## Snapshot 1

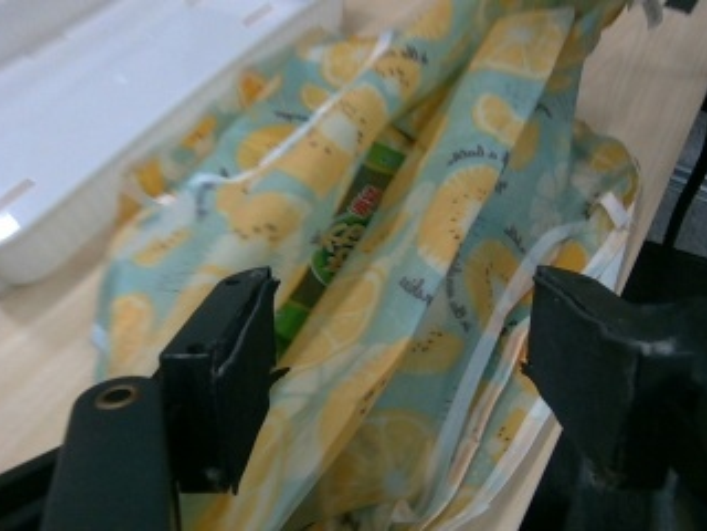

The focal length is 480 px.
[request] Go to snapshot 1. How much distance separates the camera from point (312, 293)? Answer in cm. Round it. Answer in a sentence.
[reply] The depth of point (312, 293) is 20 cm.
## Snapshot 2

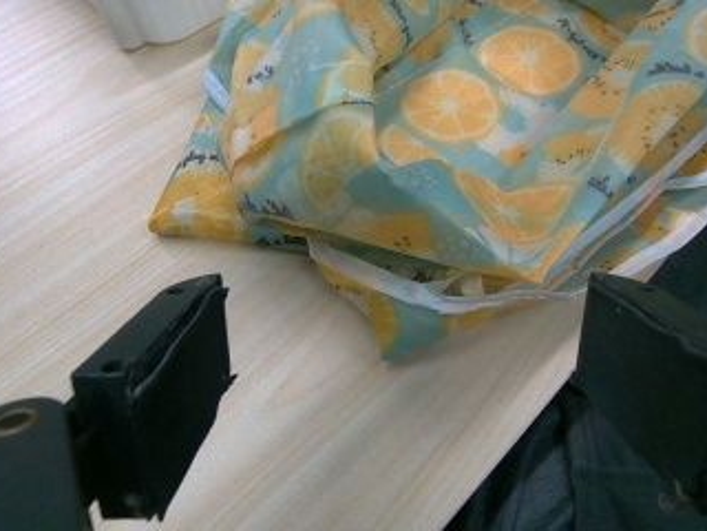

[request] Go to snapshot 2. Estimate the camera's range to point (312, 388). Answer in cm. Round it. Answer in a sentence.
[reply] Measured from the camera, point (312, 388) is 17 cm away.
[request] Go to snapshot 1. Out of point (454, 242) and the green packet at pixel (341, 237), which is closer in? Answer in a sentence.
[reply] From the camera's viewpoint, the closer of point (454, 242) and the green packet at pixel (341, 237) is point (454, 242).
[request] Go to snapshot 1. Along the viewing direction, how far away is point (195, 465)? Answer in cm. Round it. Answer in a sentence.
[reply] The camera is separated from point (195, 465) by 7 cm.
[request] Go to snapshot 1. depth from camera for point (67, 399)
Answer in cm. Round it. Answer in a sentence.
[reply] In camera coordinates, point (67, 399) has a depth of 21 cm.
